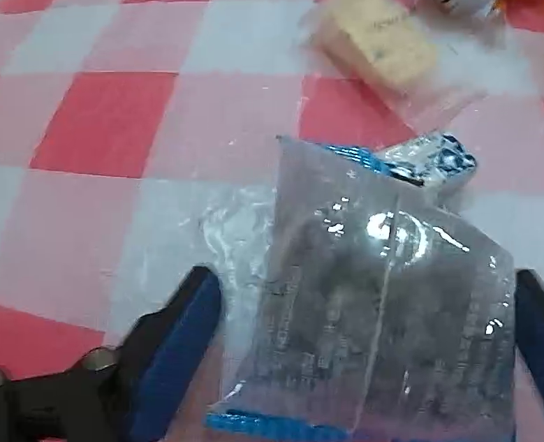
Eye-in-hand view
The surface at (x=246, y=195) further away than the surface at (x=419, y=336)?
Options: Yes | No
Yes
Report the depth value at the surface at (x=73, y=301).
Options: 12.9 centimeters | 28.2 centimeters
12.9 centimeters
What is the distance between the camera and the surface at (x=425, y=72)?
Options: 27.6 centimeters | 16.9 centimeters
16.9 centimeters
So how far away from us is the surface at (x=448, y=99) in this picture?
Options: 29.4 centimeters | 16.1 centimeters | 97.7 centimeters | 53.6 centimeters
16.1 centimeters
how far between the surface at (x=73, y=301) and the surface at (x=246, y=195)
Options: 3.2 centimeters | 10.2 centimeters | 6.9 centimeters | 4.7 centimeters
6.9 centimeters
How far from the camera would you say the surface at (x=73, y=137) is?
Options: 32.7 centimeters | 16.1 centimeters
16.1 centimeters
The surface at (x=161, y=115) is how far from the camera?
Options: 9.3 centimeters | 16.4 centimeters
16.4 centimeters
